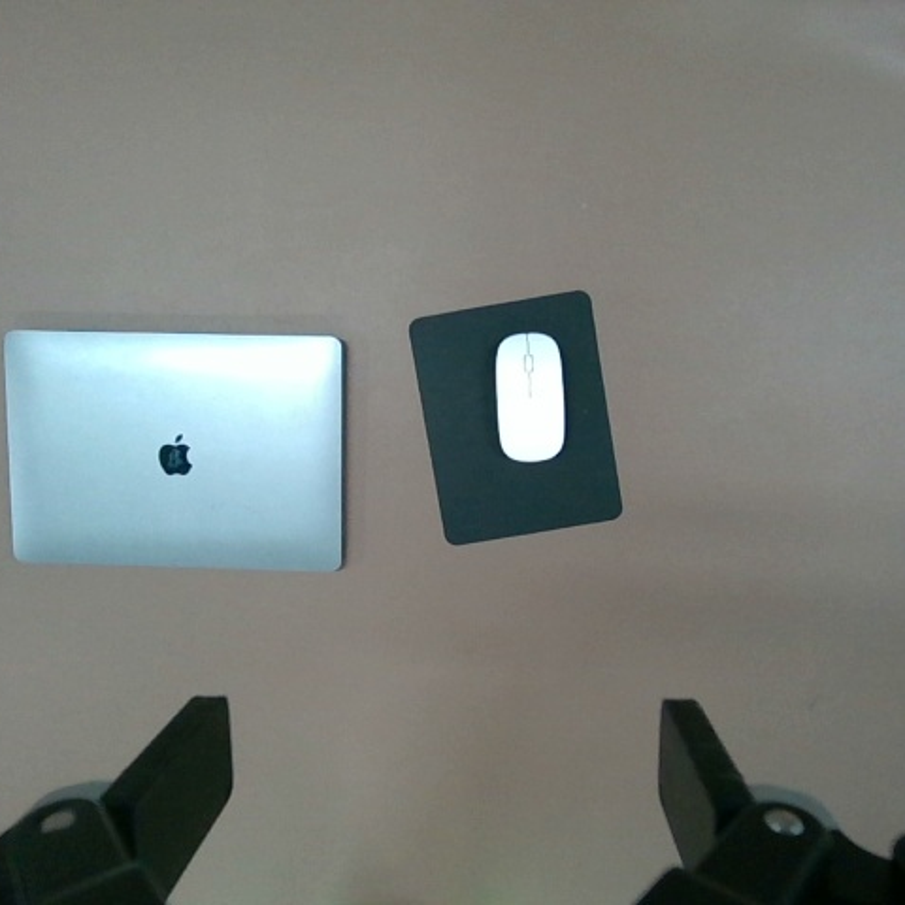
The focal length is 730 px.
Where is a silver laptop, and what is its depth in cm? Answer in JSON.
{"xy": [168, 447], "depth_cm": 65.7}
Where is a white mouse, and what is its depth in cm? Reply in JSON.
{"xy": [528, 357], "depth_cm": 64.4}
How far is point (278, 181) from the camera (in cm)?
64.3
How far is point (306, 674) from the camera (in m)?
0.68
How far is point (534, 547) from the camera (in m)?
0.67
